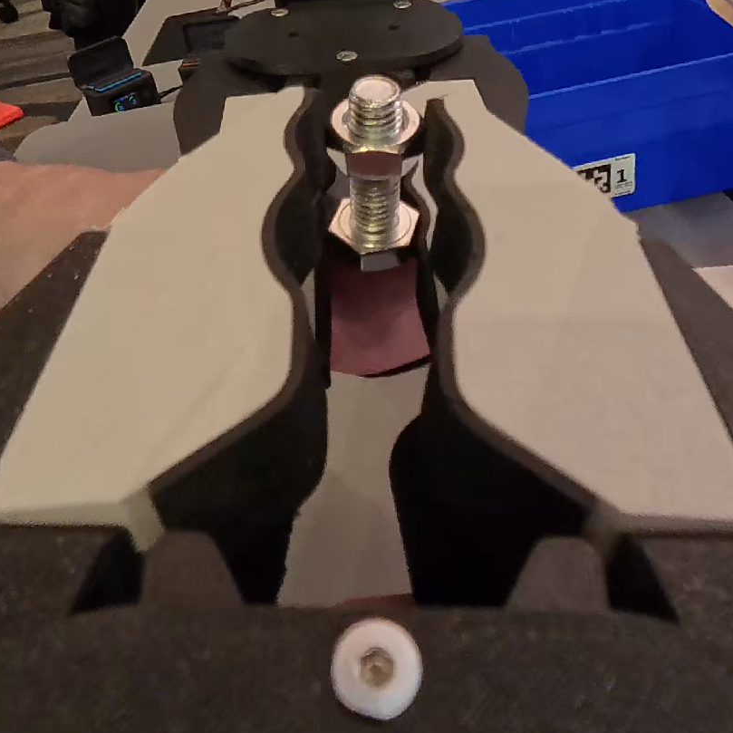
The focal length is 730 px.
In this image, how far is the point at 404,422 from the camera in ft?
1.243

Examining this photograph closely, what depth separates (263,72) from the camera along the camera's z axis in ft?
0.634

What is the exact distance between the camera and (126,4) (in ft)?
6.706

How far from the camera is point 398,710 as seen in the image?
0.056 m

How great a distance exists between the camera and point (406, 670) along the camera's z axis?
0.188 feet

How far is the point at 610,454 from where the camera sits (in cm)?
7.2

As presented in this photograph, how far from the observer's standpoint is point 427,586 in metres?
0.317

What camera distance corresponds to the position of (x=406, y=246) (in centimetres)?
14.3
